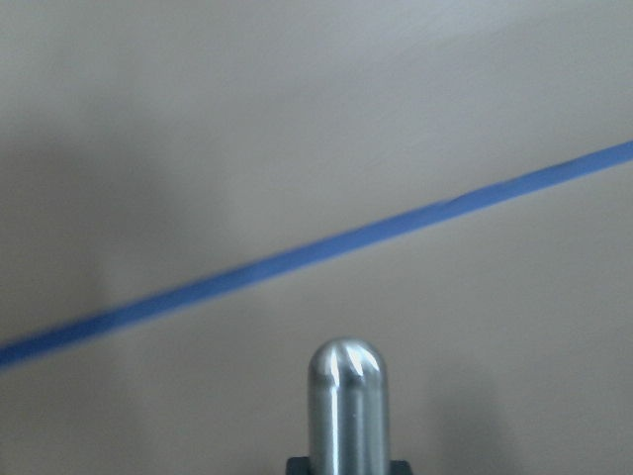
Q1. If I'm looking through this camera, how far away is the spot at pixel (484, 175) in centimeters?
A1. 23 cm.

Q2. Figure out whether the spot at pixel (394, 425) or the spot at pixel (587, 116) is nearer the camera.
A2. The spot at pixel (394, 425).

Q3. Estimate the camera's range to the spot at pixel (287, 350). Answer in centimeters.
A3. 21 cm.

